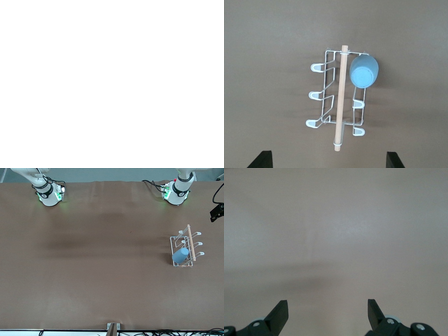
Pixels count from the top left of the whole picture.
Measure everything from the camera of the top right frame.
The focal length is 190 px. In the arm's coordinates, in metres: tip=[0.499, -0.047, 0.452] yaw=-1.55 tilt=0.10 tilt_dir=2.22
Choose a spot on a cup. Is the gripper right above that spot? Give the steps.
Cup: pixel (364, 71)
Spot straight below the gripper: (349, 89)
Gap right in the image: about 0.040 m
Gap up in the image: about 0.064 m
Image right, in the arm's axes = (cos(yaw), sin(yaw)) = (cos(-1.55), sin(-1.55)) = (0.021, -1.000)
Image up, in the arm's axes = (-sin(yaw), cos(yaw)) = (1.000, 0.021)
Move = gap right * image right + gap up * image up = 0.040 * (0.021, -1.000) + 0.064 * (1.000, 0.021) = (0.065, -0.039) m
Goal = tip + move = (0.499, -0.047) + (0.065, -0.039) = (0.564, -0.086) m
Distance to move = sqrt(0.065^2 + (-0.039)^2) = 0.076 m
Lined up (within 0.02 m)? 0.076 >= 0.02, so no
